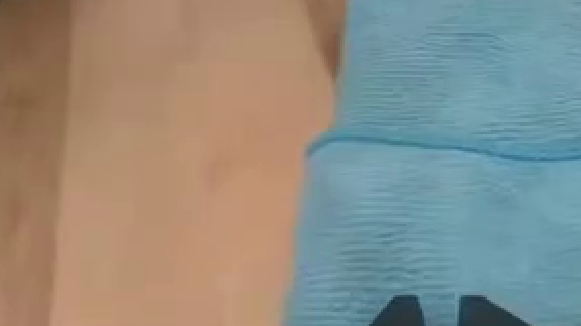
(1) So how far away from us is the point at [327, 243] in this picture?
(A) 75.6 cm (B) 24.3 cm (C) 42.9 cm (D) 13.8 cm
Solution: (D)
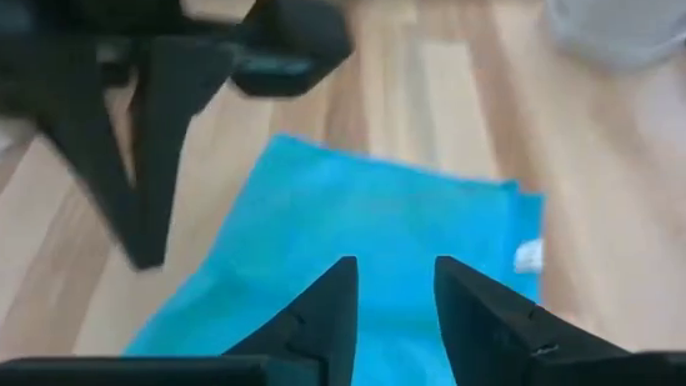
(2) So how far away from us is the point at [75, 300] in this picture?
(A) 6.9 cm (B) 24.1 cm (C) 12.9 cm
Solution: (B)
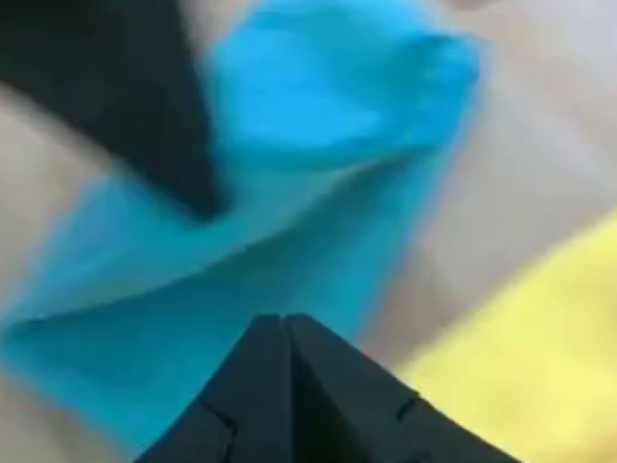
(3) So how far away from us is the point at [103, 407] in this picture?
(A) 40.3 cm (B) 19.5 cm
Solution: (B)
